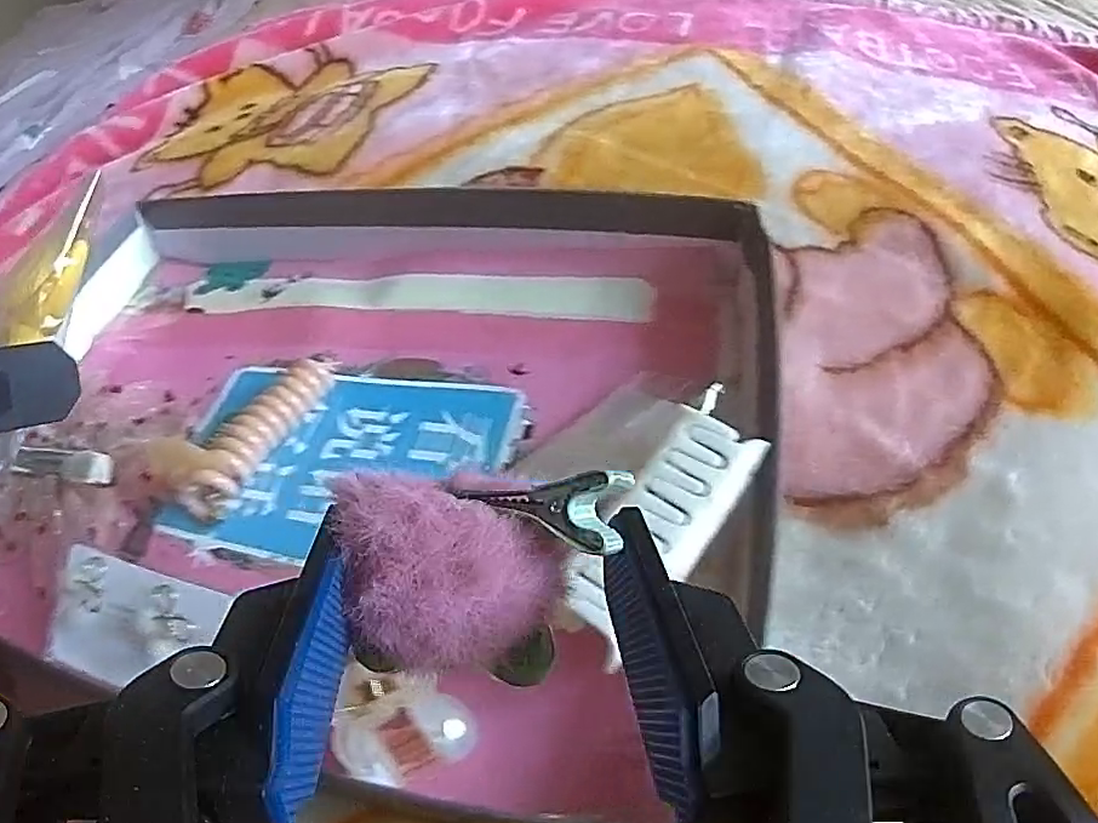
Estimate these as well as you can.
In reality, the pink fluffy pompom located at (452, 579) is 3.2 cm wide.
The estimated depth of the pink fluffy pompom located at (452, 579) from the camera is 10.1 cm.
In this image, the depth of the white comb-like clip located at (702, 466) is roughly 18.3 cm.
